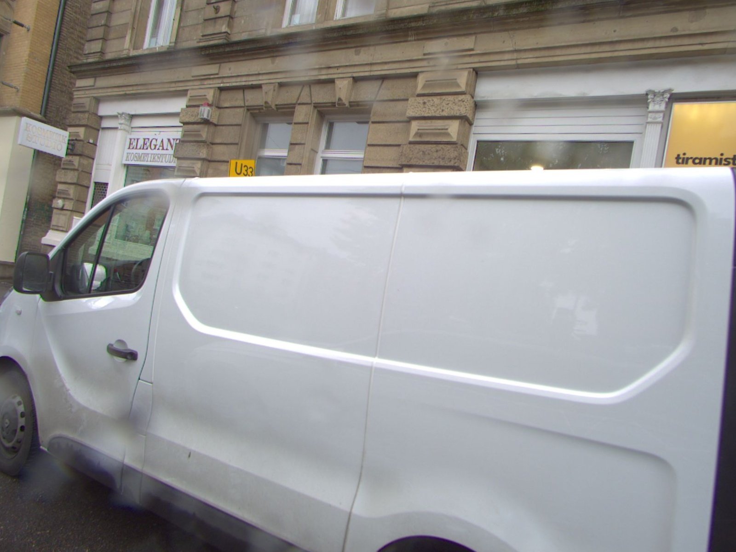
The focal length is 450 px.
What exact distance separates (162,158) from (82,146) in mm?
2790

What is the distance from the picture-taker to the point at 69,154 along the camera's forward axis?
11.6 m

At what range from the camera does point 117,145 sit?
1087 cm

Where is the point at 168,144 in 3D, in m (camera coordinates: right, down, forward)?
(-4.30, -2.72, 10.12)

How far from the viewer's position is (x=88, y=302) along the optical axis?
8.57ft

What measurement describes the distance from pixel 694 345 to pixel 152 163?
1101cm

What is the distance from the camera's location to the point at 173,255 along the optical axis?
2.26 metres

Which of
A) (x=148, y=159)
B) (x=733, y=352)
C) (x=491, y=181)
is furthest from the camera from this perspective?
(x=148, y=159)

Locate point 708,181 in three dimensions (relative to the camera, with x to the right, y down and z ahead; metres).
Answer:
(0.83, -0.22, 1.07)

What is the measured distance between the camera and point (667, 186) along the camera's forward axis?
1.08m

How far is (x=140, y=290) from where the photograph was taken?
2.33 meters

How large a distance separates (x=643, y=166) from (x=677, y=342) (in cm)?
47

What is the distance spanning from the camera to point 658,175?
112cm

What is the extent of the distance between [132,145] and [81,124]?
1.85m

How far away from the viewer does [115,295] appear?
94.5 inches

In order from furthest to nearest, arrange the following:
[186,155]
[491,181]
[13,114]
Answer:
[13,114]
[186,155]
[491,181]

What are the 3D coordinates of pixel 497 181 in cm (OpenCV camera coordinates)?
(38, -27, 132)

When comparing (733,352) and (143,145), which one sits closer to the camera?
(733,352)

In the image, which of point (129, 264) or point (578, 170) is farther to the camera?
point (129, 264)

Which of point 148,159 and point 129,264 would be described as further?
point 148,159

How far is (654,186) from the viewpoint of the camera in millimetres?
1102

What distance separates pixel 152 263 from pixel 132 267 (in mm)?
113

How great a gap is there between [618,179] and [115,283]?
256 centimetres
